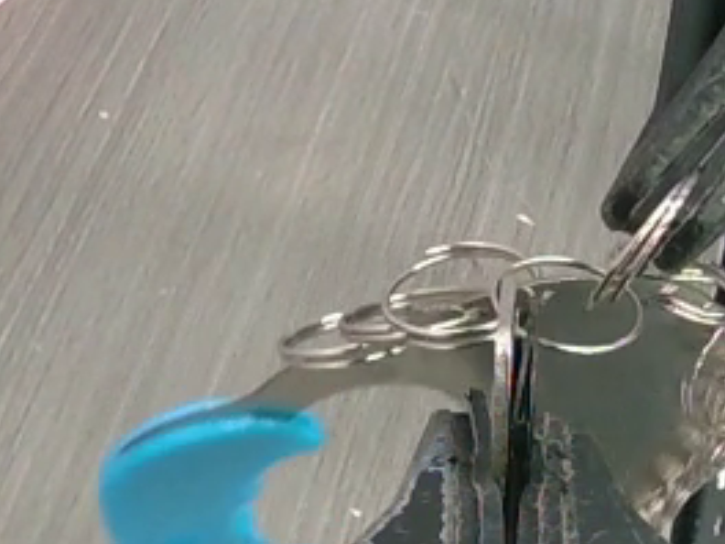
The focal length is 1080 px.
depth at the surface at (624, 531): 3.8 inches.
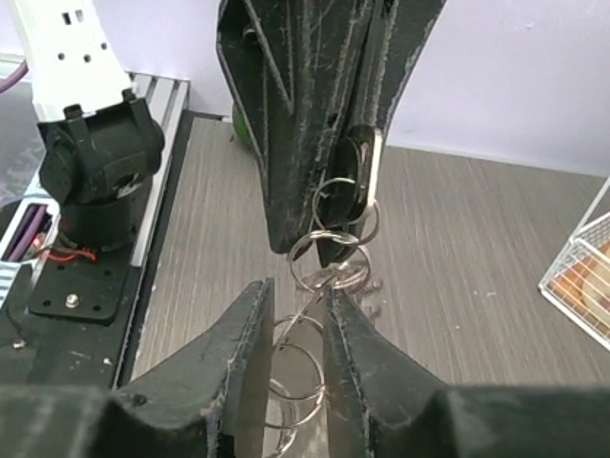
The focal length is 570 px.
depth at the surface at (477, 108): 31.4 inches.
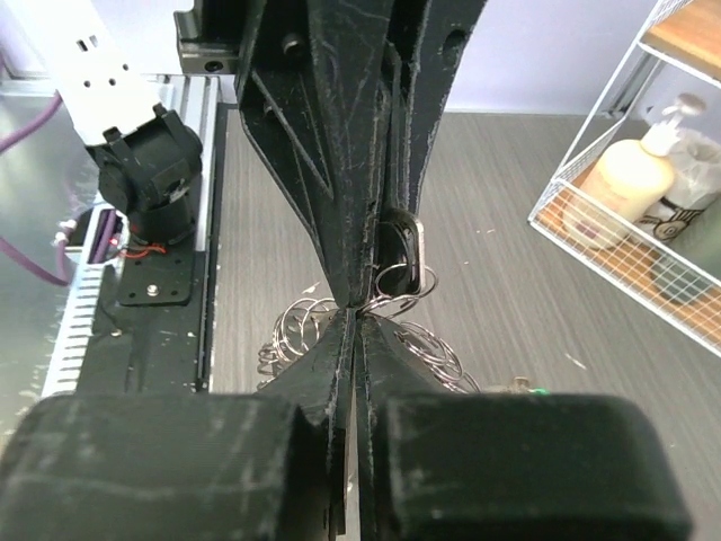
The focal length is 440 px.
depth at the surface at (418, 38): 4.2 inches.
